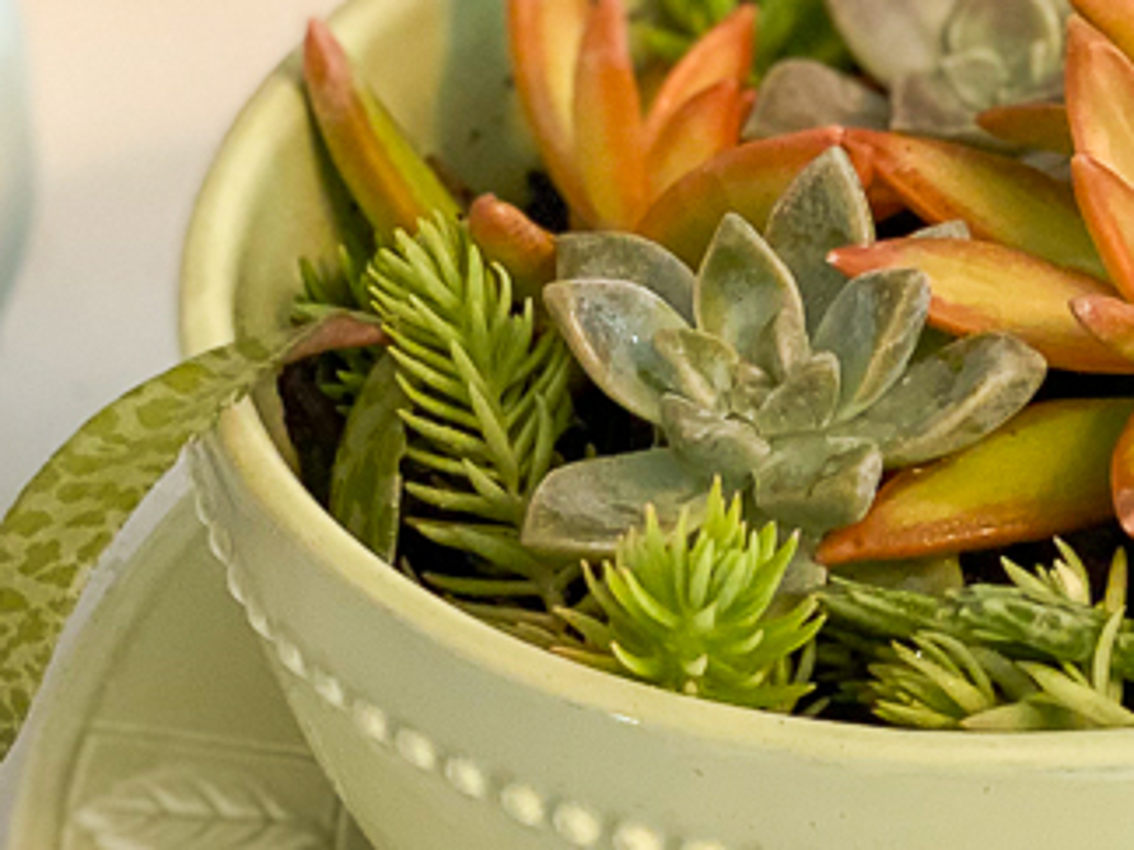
### What's the distance from my viewpoint to the pale green succulent rosette seen at (761,376)?
468mm.

### The pale green succulent rosette seen at (761,376) less wide than 67mm?
Yes.

### Roughly how far is the pale green succulent rosette seen at (761,376) from the arrangement of succulents in bowl seen at (1044,452) in the actual scene?
29mm.

